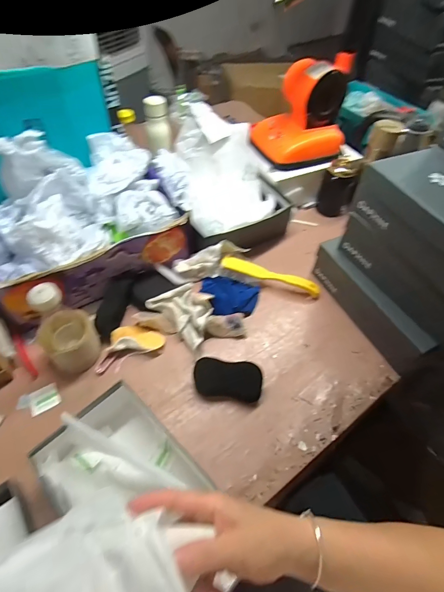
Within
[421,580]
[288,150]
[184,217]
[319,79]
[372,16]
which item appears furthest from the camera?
[372,16]

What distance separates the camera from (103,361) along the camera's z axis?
2.021 ft

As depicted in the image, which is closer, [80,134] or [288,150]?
[80,134]

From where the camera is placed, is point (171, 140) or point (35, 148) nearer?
point (35, 148)

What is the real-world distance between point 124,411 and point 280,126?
784 millimetres

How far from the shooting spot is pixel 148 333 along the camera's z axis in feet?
2.091

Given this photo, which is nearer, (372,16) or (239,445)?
(239,445)

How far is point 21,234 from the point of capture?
1.962 ft

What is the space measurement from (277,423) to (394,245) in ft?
1.220

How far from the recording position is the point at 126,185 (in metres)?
0.712

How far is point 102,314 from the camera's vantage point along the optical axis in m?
0.626

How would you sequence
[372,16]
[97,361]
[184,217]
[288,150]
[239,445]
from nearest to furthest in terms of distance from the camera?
[239,445] < [97,361] < [184,217] < [288,150] < [372,16]

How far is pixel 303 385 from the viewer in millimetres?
610

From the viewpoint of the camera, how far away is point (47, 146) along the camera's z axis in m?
0.664

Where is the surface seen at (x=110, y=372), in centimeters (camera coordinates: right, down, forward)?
(-20.9, 14.3, 60.5)

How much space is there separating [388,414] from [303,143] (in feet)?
2.528

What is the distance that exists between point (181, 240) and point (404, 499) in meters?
0.954

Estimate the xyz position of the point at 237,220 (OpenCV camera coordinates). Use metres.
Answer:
(0.034, -0.170, 0.733)

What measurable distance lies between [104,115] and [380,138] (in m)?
0.634

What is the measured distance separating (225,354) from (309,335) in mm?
205

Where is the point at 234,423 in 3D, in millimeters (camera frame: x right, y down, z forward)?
(22, 221, 564)

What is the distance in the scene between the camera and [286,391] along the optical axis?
601 mm

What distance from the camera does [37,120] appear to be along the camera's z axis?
657 millimetres
